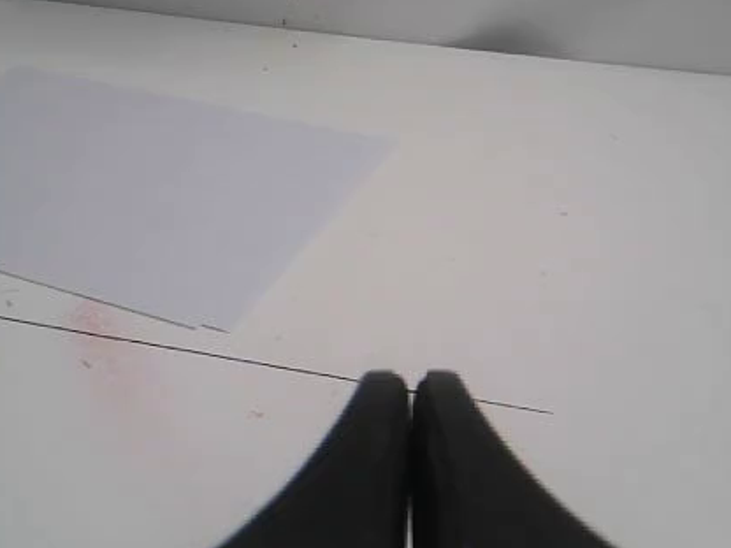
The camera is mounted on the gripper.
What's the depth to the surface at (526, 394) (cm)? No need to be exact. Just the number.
38

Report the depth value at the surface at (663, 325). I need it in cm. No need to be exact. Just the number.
41

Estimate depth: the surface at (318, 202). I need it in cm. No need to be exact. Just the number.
50

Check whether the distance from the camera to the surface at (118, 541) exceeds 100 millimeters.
yes

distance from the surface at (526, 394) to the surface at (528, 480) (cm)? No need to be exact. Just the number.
30

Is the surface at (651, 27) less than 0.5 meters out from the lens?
no

